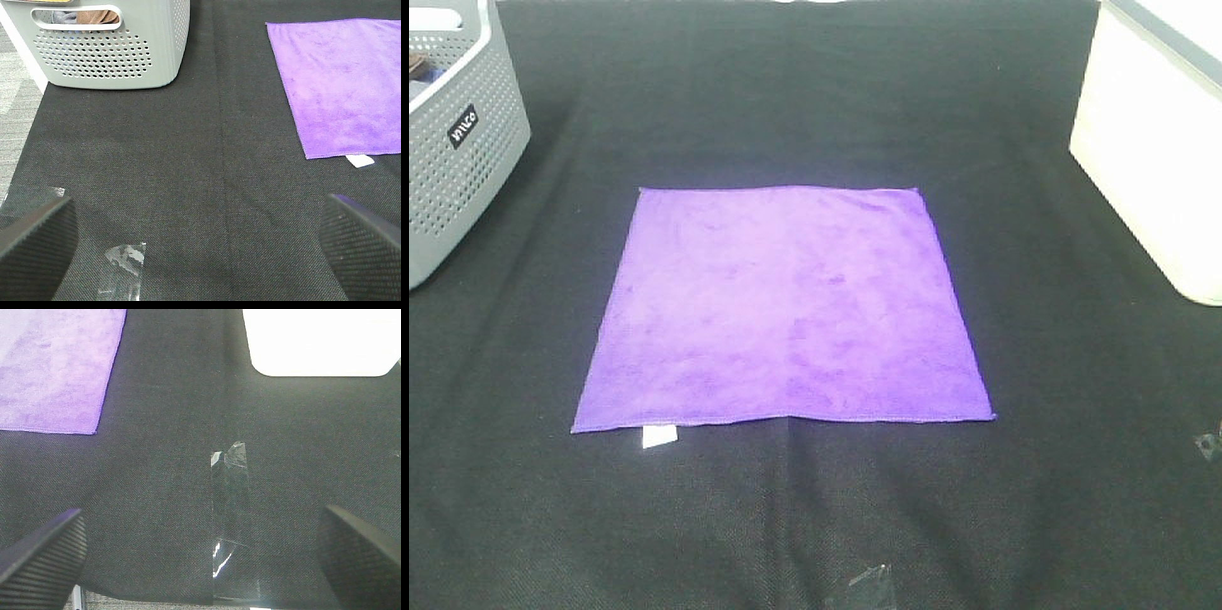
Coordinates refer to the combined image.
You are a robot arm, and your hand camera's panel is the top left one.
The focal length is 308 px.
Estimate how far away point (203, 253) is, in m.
0.338
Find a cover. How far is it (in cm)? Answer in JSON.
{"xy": [126, 267], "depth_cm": 33.0}
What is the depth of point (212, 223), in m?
0.359
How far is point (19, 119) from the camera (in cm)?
130.4
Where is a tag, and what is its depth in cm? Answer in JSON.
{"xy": [360, 161], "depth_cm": 41.5}
